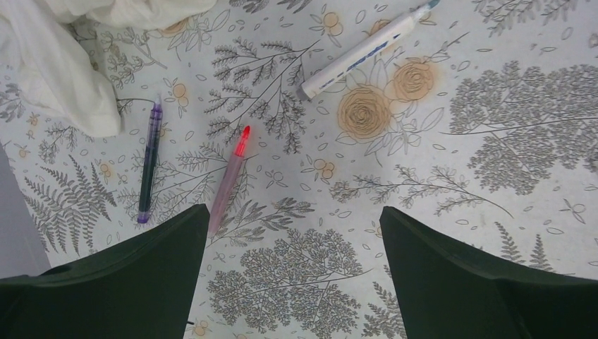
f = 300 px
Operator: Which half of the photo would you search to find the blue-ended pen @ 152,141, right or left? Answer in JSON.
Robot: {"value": "left"}
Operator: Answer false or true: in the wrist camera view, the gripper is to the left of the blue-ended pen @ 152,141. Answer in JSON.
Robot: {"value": "false"}
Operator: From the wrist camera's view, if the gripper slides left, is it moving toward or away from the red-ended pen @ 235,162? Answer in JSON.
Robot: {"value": "toward"}
